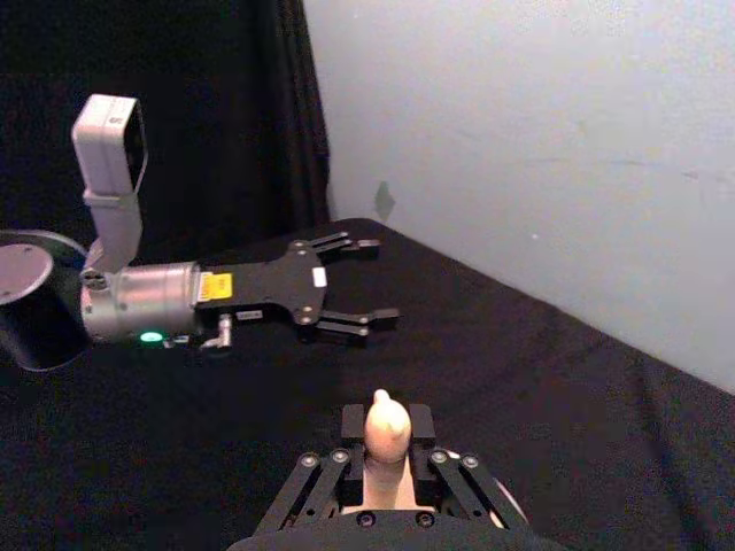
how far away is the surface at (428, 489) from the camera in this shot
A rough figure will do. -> Its depth is about 13 cm.
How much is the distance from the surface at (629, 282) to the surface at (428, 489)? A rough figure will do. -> Straight line: 40 cm.
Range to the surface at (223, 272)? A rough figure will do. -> It's roughly 35 cm from the lens.
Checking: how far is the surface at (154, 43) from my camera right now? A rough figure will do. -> Roughly 77 cm from the viewpoint.
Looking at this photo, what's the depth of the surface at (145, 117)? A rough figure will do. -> Around 80 cm.
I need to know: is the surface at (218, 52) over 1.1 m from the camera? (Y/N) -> N.
